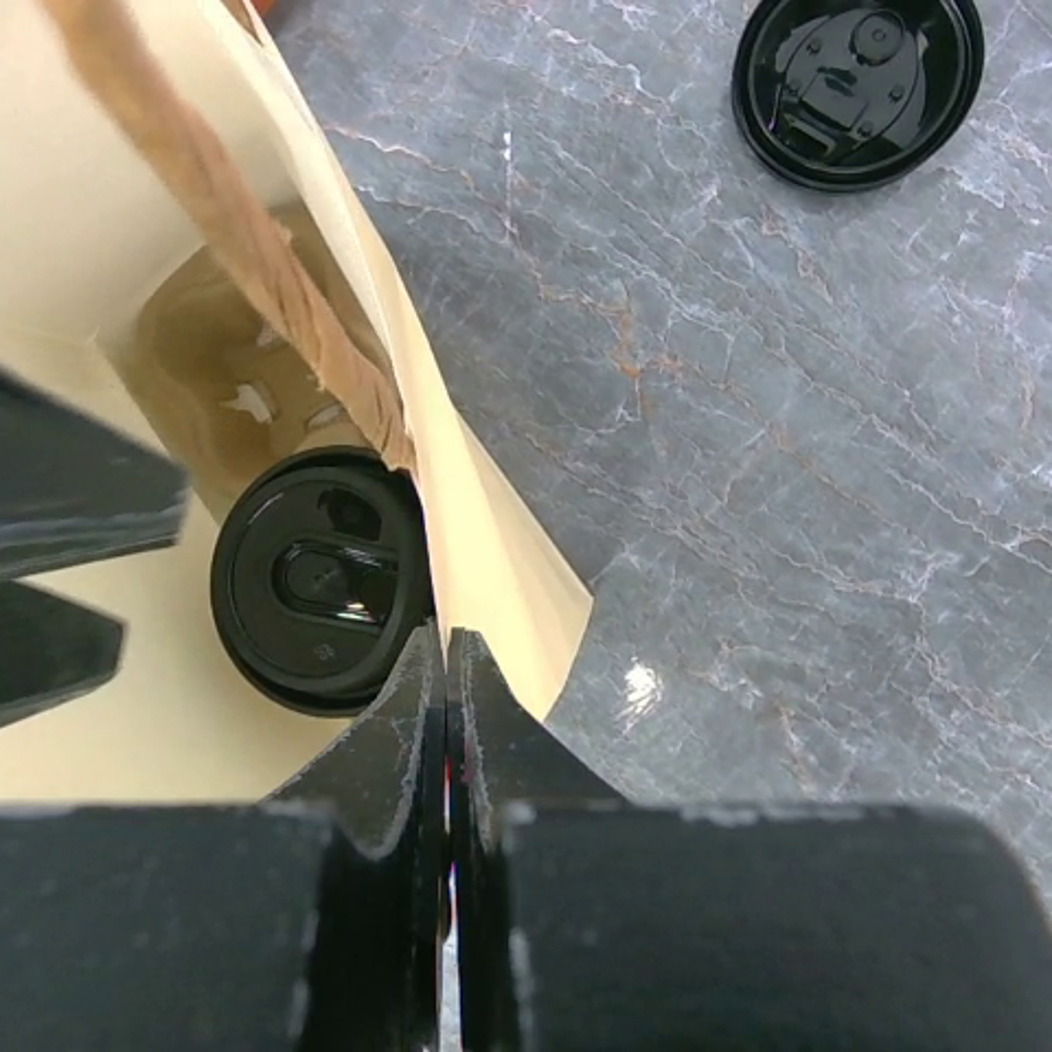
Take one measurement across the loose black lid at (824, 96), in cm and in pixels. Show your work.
Actual size ≈ 8.7 cm
Opposite edges: (735, 96), (974, 96)
Apparent size = 974 − 735 = 239 px
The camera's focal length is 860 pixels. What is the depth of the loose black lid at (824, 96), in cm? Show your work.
Depth = focal length × actual size / apparent size = 860 × 8.7 / 239 = 31.3 cm
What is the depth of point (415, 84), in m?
0.386
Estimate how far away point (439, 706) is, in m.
0.108
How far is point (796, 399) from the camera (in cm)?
36.5
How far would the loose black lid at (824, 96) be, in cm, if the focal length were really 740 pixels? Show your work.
Depth = focal length × actual size / apparent size = 740 × 8.7 / 239 = 26.9 cm
